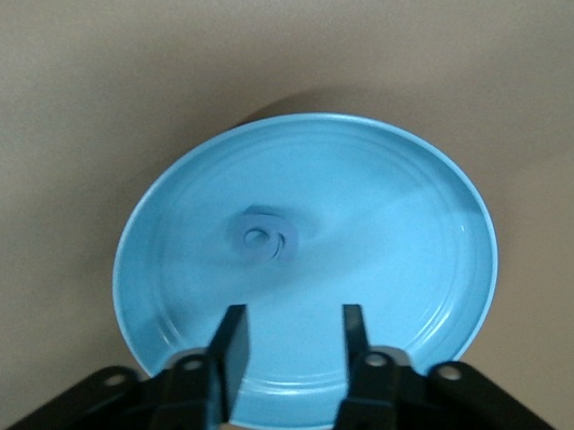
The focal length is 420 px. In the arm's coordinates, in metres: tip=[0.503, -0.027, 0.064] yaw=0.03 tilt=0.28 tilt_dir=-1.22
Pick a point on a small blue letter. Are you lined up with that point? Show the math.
Small blue letter: at (264, 236)
Where the gripper would land: (289, 240)
Offset right in the image ~ -0.013 m
Offset up in the image ~ 0.003 m
Image right, in the arm's axes = (cos(yaw), sin(yaw)) = (cos(0.03), sin(0.03)) = (1.000, 0.030)
Image up, in the arm's axes = (-sin(yaw), cos(yaw)) = (-0.030, 1.000)
Move = offset right * image right + offset up * image up = -0.013 * (1.000, 0.030) + 0.003 * (-0.030, 1.000) = (-0.013, 0.003) m
Goal = tip + move = (0.503, -0.027) + (-0.013, 0.003) = (0.490, -0.024) m
Length of the move = sqrt((-0.013)**2 + 0.003**2) = 0.013 m
Lined up (within 0.02 m)? 0.013 < 0.02, so yes
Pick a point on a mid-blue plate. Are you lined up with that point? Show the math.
Mid-blue plate: at (450, 182)
Where the gripper would land: (289, 240)
Offset right in the image ~ 0.081 m
Offset up in the image ~ 0.033 m
Image right, in the arm's axes = (cos(yaw), sin(yaw)) = (cos(0.03), sin(0.03)) = (1.000, 0.030)
Image up, in the arm's axes = (-sin(yaw), cos(yaw)) = (-0.030, 1.000)
Move = offset right * image right + offset up * image up = 0.081 * (1.000, 0.030) + 0.033 * (-0.030, 1.000) = (0.080, 0.035) m
Goal = tip + move = (0.503, -0.027) + (0.080, 0.035) = (0.583, 0.008) m
Length of the move = sqrt(0.080**2 + 0.035**2) = 0.087 m
Lined up (within 0.02 m)? 0.087 >= 0.02, so no
